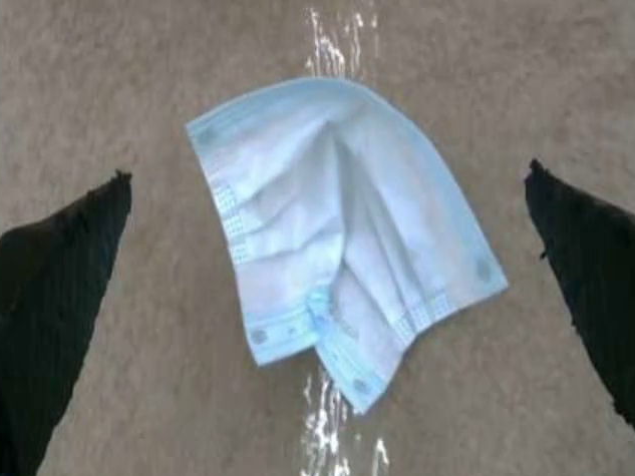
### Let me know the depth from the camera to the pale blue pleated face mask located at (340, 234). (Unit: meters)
0.223 metres

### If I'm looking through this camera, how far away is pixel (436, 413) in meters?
0.222 metres

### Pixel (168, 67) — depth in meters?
0.293 metres

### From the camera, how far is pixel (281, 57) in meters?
0.274 metres

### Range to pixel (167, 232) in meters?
0.272 metres

